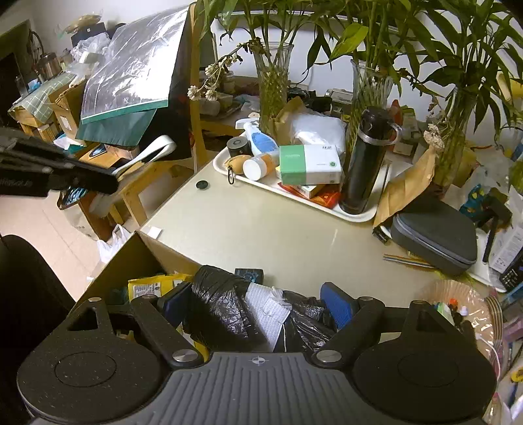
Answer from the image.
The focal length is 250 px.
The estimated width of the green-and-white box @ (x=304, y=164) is 12.9 centimeters.
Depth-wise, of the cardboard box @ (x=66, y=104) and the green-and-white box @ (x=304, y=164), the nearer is the green-and-white box.
